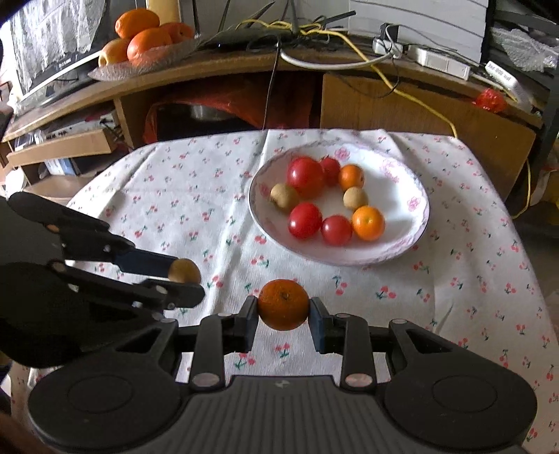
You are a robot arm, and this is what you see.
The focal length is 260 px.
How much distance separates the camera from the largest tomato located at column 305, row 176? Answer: roughly 25.5 cm
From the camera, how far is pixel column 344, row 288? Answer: roughly 21.7 cm
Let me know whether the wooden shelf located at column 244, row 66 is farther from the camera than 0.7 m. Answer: no
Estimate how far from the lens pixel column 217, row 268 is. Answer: roughly 23.9 cm
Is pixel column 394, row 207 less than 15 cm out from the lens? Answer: no
